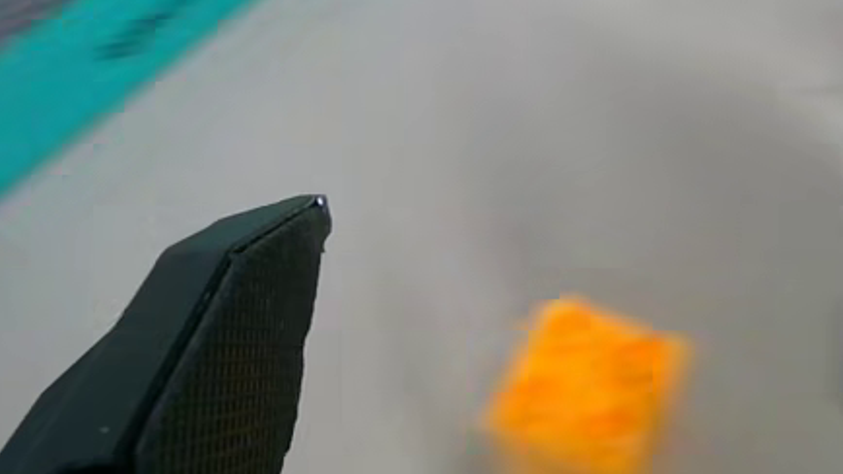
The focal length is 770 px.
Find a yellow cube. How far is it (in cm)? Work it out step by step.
Position in the image: (581, 403)
Opposite edges: (506, 379), (656, 438)
Size in pixels = sqrt((656 - 506)**2 + (438 - 379)**2) = 161 px
True size ~ 3.3 cm
Depth = focal length * true size / size in pixels = 770 * 3.3 / 161 = 15.8 cm
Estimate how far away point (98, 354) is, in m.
0.064
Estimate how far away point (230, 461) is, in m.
0.069
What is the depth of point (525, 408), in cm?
15.5
